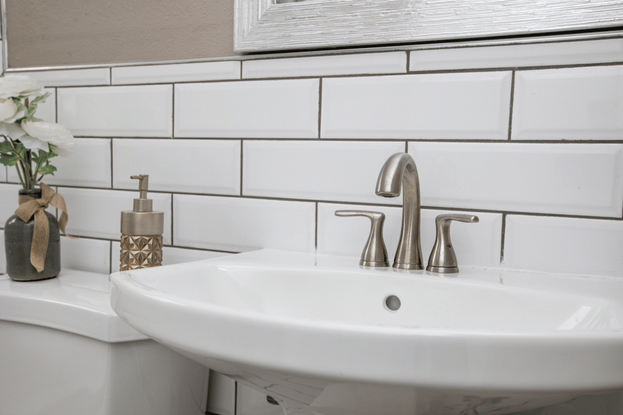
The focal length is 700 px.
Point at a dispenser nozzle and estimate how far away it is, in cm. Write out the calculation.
Location: (142, 196)
Opposite edges: (141, 174), (142, 211)
Size in the image = √((142 - 141)² + (211 - 174)²) = 37 px
Physical size ≈ 6.3 cm
Distance = focal length · physical size / size in the image = 700 · 6.3 / 37 = 119.2 cm
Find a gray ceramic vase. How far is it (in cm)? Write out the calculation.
Location: (24, 243)
Opposite edges: (26, 189), (32, 280)
Size in the image = √((32 - 26)² + (280 - 189)²) = 91 px
Physical size ≈ 16.6 cm
Distance = focal length · physical size / size in the image = 700 · 16.6 / 91 = 127.7 cm
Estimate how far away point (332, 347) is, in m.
0.754
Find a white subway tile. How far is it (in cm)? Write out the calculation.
Location: (417, 107)
Opposite edges: (322, 109), (509, 103)
Size in the image = √((509 - 322)² + (109 - 103)²) = 187 px
Physical size ≈ 30.4 cm
Distance = focal length · physical size / size in the image = 700 · 30.4 / 187 = 113.8 cm
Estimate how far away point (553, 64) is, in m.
1.068
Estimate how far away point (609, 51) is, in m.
1.040
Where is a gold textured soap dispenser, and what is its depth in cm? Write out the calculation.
Location: (141, 231)
Opposite edges: (138, 267), (144, 174)
Size in the image = √((144 - 138)² + (267 - 174)²) = 93 px
Physical size ≈ 16.0 cm
Distance = focal length · physical size / size in the image = 700 · 16.0 / 93 = 120.4 cm
